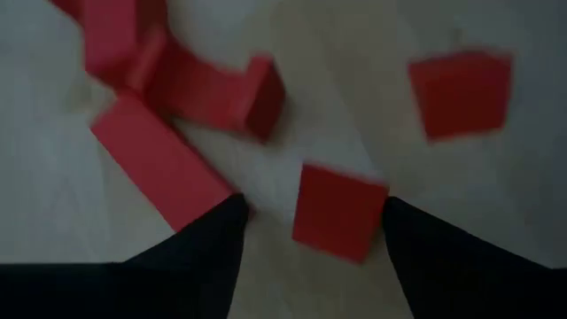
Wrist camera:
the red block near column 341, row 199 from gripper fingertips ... 14 mm
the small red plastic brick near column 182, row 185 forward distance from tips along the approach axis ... 20 mm
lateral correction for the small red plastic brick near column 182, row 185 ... left
